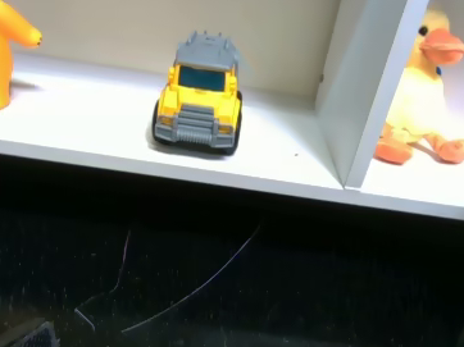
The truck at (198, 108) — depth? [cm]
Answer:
27.9
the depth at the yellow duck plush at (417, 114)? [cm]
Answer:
34.4
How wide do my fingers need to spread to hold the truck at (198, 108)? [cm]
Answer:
5.3
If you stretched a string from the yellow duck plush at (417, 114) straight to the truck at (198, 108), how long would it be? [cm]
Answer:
18.9
